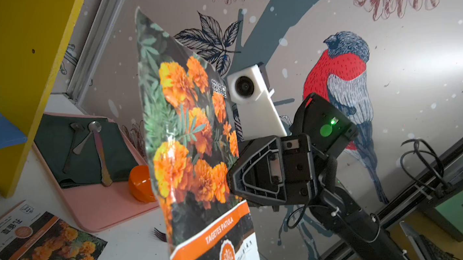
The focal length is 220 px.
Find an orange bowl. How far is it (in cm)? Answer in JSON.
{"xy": [144, 197], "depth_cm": 57.0}
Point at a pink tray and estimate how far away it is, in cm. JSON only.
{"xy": [102, 206], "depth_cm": 52.4}
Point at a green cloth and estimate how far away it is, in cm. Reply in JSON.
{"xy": [54, 136], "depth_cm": 58.2}
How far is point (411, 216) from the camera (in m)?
0.61
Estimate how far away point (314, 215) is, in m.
0.31
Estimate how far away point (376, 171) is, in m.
0.62
